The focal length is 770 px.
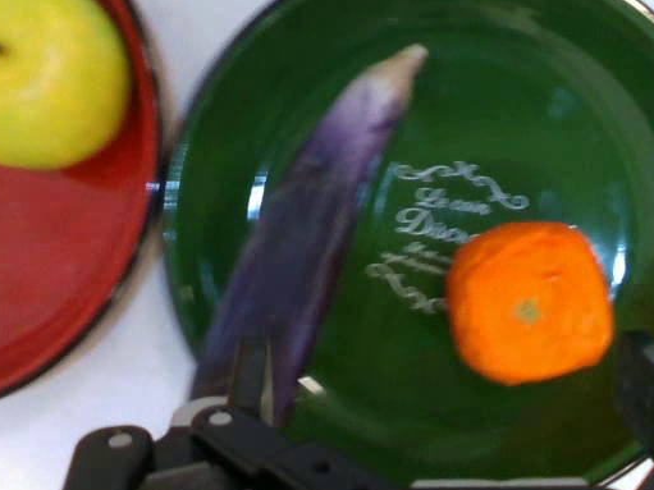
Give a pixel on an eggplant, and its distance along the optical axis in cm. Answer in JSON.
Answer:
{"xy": [309, 248], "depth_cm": 28.9}

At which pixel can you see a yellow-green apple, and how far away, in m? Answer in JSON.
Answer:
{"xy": [18, 62], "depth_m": 0.297}

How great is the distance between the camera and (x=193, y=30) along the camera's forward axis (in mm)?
354

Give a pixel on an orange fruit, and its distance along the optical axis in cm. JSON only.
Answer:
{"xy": [529, 303], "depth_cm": 27.6}

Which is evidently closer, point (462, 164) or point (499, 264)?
point (499, 264)

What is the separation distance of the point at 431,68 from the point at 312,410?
0.509 feet

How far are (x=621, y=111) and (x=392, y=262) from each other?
0.360 ft

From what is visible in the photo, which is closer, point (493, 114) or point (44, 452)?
point (493, 114)

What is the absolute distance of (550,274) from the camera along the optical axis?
0.902ft

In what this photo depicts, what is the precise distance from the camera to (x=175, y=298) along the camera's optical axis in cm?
32.8

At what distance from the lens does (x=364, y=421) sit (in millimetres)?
334

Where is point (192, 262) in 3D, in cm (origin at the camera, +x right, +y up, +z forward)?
(-5.8, -0.8, 33.2)

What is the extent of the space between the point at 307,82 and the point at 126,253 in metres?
0.108

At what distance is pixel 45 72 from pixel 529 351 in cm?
21.0

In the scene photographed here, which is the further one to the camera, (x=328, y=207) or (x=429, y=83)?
(x=429, y=83)

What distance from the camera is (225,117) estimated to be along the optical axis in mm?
327

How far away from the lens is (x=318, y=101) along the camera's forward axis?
33.7cm

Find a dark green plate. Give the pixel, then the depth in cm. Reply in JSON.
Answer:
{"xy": [603, 58], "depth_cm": 30.9}

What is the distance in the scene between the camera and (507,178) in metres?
0.325

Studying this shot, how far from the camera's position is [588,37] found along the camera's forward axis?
1.006 ft

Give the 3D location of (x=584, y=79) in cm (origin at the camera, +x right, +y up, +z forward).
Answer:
(10.3, 6.7, 31.6)

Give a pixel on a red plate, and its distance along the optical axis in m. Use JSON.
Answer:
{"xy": [3, 287], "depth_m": 0.370}
